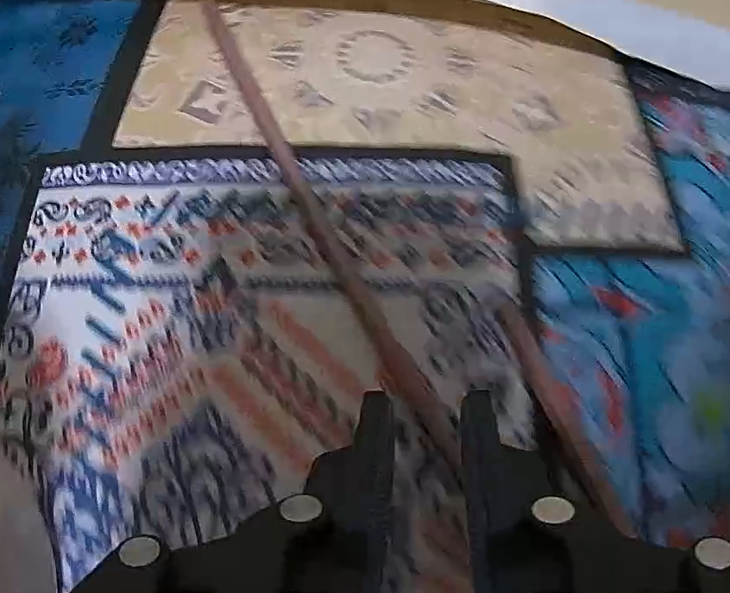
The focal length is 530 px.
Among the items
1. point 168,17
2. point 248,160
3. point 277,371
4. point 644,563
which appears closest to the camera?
point 644,563

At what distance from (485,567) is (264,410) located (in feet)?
0.279

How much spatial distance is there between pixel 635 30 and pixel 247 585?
25.0 centimetres

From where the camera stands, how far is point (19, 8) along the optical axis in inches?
7.57

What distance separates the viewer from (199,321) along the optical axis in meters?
0.151

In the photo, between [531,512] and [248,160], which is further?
[248,160]

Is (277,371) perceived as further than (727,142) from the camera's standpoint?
No

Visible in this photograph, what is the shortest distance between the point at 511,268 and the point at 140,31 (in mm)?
184

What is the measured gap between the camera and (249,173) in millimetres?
170

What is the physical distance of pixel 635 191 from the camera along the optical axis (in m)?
0.176

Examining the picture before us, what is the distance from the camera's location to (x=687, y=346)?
15.3 cm

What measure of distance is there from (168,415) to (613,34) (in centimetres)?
22.7

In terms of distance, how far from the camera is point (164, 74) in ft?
0.613

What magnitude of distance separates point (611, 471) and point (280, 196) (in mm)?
133

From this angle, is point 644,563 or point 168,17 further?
point 168,17

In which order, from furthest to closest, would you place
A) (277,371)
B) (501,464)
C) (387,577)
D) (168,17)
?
(168,17) → (277,371) → (387,577) → (501,464)

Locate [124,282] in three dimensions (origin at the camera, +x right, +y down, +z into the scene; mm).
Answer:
(-75, -4, 154)

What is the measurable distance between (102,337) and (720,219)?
0.738ft

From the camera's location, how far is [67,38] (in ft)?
0.642

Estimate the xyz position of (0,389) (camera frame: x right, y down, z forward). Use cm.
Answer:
(-11.7, 3.0, 13.8)

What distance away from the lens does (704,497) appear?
5.23 inches

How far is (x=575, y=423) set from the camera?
0.143m

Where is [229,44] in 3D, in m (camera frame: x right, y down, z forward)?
(-0.058, -0.101, 0.194)
